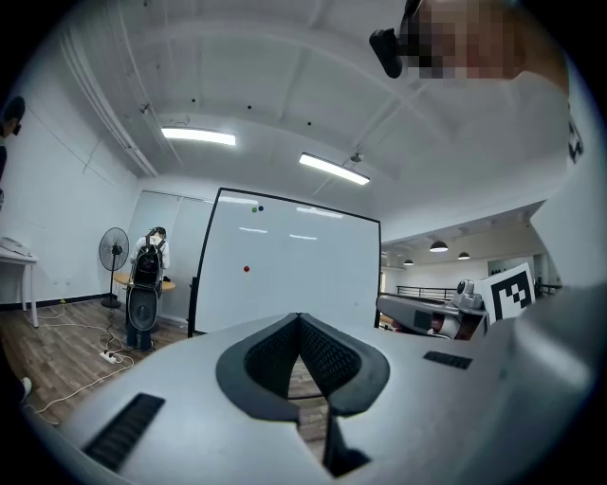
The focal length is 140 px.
the spot at x=302, y=149 further than 5000 millimeters from cam
Format: JSON
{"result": false}

Is the spot at x=324, y=185 located more distant from the camera compared to the spot at x=187, y=135? Format: JSON
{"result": true}

the camera and the spot at x=237, y=339 less than 40 millimeters apart? Format: JSON
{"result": false}

depth from camera for the spot at x=218, y=286
(Unit: millimeters) No need to be exact. Format: JSON
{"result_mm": 696}

Measured from the camera, is the spot at x=207, y=288 farther than the spot at x=279, y=199? Format: JSON
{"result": false}

Determine the distance from the spot at x=324, y=185 to the spot at x=237, y=339. (Unit: millimeters) No need to be exact. Format: JSON
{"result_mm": 3525}

